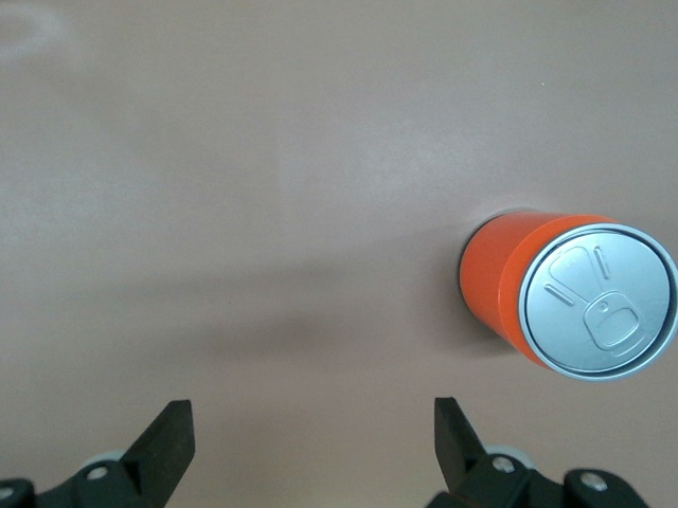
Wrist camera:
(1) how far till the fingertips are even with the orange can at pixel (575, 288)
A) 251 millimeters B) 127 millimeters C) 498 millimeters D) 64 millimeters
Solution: A) 251 millimeters
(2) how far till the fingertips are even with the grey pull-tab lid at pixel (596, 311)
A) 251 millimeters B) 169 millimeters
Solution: A) 251 millimeters
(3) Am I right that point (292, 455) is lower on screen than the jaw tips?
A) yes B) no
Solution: A) yes
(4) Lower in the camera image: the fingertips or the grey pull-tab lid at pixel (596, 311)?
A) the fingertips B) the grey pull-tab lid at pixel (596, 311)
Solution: A) the fingertips
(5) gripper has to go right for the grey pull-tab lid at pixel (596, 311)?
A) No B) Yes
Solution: B) Yes
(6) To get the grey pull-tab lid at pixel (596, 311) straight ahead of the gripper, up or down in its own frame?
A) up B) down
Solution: B) down
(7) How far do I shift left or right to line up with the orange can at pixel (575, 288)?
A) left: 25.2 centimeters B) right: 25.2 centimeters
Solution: B) right: 25.2 centimeters
